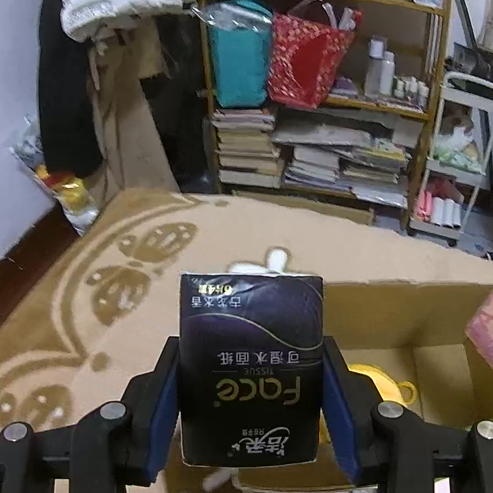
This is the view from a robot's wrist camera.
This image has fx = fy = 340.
<question>Assuming grippers parked at each side edge of the image and the closer one picks things up, will the left gripper pick up the cardboard box at (404, 327)?</question>
<answer>No.</answer>
<question>Is a left pan the correct fix for the cardboard box at (404, 327) being off-centre?</question>
<answer>No.</answer>
